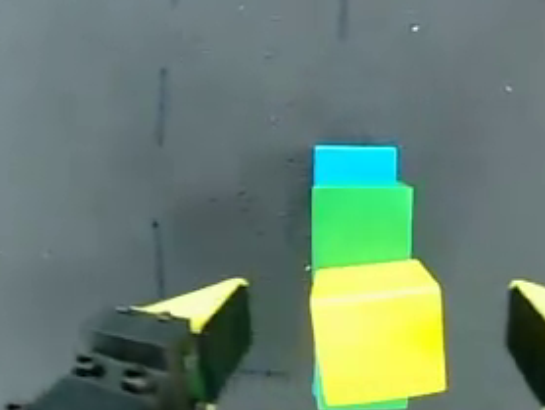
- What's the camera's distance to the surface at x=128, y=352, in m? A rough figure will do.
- 0.08 m
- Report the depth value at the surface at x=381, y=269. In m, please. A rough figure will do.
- 0.11 m
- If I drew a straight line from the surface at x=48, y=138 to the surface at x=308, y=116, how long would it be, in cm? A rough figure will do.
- 14 cm
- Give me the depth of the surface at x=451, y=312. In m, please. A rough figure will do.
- 0.18 m
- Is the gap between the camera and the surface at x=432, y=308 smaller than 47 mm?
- nope
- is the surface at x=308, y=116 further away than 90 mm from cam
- yep
